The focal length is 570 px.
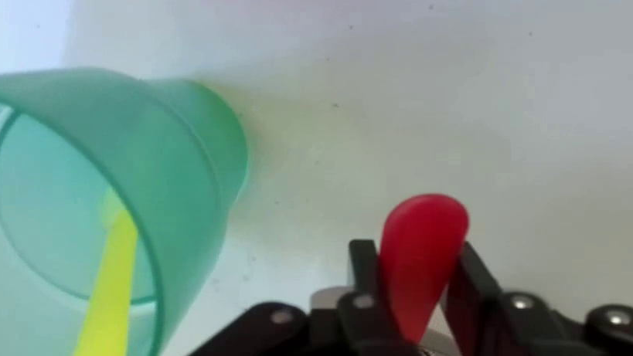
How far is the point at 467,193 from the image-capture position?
9.54 inches

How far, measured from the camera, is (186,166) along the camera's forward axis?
150mm

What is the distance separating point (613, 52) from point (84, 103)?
0.19 meters

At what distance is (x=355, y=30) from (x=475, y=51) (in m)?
0.05

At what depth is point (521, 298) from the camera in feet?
0.42

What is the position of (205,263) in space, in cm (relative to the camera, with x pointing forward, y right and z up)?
(15.3, -3.0, -2.4)

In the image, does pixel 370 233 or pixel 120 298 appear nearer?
pixel 120 298

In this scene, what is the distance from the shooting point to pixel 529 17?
0.730 ft

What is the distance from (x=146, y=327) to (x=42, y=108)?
57 mm

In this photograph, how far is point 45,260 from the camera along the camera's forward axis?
190mm

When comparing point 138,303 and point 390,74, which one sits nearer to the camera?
point 138,303

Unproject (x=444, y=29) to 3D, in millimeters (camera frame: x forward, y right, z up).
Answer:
(228, 50, 58)

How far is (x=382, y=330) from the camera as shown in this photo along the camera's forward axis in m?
0.11

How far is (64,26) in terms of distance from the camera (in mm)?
247

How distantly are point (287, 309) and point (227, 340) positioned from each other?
0.61 inches

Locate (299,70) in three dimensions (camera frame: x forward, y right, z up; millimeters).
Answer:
(240, -7, 44)

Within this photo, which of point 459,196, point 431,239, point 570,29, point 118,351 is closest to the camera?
point 118,351

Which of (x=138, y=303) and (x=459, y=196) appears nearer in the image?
(x=138, y=303)

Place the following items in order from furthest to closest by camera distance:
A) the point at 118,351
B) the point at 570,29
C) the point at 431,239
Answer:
1. the point at 570,29
2. the point at 431,239
3. the point at 118,351

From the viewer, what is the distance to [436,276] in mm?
159

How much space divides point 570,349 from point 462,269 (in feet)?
0.15

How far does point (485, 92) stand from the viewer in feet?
0.76

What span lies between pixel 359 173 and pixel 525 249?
7.9cm
